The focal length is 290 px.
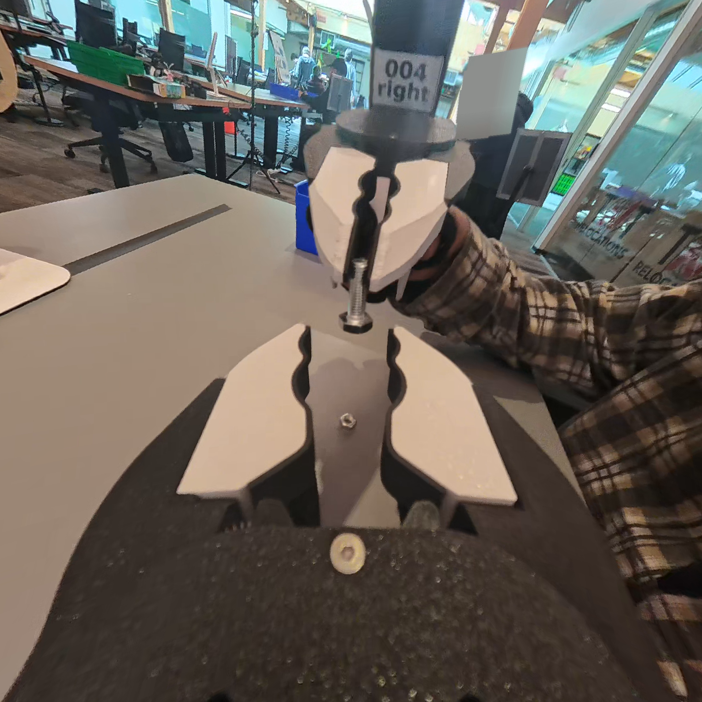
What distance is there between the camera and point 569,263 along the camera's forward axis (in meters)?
3.39

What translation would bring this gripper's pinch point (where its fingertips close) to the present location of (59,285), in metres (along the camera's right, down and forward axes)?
(-0.312, -0.061, 0.173)

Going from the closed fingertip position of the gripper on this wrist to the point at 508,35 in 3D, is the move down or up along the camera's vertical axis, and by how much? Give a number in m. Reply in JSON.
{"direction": "up", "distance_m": 5.092}

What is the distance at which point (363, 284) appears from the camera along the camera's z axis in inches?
4.75

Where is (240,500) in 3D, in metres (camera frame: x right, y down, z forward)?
(-0.023, 0.031, 0.061)

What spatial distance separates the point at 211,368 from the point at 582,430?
16.33 inches

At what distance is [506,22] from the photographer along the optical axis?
4.75 metres

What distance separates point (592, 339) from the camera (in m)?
0.34

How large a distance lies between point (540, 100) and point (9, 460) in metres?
7.21

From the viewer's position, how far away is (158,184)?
2.003 feet

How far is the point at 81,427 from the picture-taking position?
0.708 feet

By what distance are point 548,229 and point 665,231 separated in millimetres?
1570

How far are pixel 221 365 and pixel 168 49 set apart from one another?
565.6cm

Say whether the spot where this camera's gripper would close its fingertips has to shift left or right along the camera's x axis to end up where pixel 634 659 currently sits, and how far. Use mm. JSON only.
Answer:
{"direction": "right", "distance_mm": 42}

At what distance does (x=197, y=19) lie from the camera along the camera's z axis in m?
4.73

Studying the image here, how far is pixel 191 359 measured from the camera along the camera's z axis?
288 millimetres

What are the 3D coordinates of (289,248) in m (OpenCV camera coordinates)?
(-0.110, -0.183, 0.527)

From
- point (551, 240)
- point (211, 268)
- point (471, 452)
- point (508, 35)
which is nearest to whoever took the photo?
point (471, 452)

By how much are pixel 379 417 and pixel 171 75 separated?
322.6 centimetres

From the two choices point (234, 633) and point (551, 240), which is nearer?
point (234, 633)

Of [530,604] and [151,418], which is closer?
[530,604]

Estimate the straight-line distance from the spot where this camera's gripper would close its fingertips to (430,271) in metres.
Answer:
0.15

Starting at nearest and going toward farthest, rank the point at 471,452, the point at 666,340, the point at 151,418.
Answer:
the point at 471,452 < the point at 151,418 < the point at 666,340

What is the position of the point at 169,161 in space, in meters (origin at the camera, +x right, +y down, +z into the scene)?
(-1.924, -2.001, 3.115)

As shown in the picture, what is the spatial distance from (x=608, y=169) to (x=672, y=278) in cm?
174.9

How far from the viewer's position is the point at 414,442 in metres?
0.07
